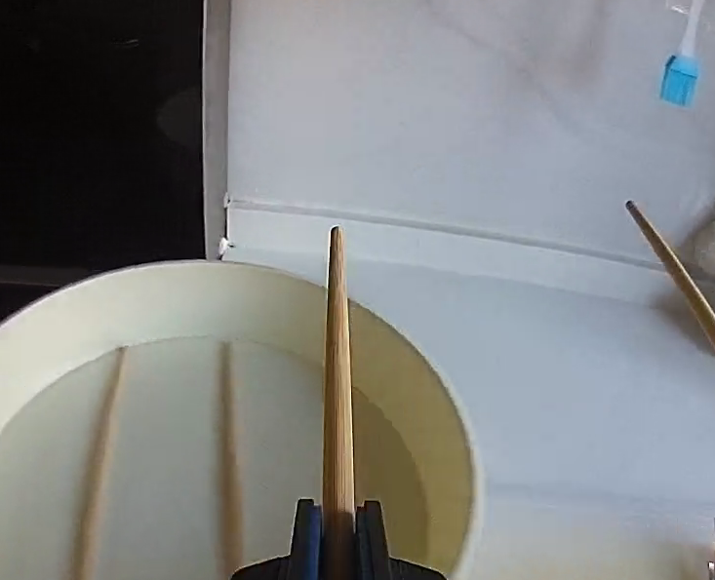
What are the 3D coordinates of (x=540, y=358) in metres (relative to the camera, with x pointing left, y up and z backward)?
(-0.149, -0.053, -0.467)

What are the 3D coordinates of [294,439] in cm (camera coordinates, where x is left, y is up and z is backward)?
(3.7, -8.7, -34.3)

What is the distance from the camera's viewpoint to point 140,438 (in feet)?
1.071

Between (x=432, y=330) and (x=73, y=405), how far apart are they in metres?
0.276

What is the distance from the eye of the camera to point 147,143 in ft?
1.348

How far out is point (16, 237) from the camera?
0.456 m

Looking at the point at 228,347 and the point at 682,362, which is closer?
the point at 228,347

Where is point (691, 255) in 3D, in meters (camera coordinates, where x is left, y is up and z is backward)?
(-0.337, 0.044, -0.540)

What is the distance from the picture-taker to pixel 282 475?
1.054ft

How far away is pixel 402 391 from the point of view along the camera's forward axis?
1.144 feet

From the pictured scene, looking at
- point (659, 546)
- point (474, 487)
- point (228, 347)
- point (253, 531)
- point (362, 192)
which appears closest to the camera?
point (474, 487)

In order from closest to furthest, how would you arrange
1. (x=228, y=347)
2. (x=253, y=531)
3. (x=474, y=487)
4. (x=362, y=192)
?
(x=474, y=487) < (x=253, y=531) < (x=228, y=347) < (x=362, y=192)

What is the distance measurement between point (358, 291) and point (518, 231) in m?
0.162

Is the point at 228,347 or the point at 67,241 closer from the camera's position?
the point at 228,347

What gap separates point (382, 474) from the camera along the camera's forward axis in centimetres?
33.1

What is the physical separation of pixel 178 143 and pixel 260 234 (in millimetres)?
144

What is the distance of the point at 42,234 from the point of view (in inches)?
17.93

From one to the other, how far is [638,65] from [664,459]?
0.318 m

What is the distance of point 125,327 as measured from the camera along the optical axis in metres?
0.378

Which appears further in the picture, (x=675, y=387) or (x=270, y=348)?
(x=675, y=387)

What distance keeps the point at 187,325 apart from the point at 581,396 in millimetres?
298

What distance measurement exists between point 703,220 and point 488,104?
0.819ft

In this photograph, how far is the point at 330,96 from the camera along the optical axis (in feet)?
1.555
